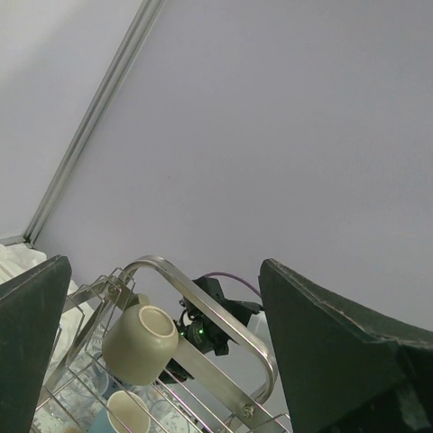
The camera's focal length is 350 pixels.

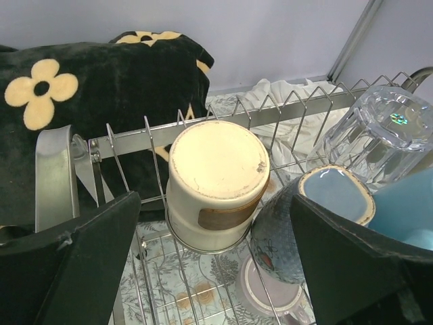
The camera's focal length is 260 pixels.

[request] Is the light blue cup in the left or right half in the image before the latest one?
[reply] Left.
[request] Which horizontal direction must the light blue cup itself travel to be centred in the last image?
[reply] Left.
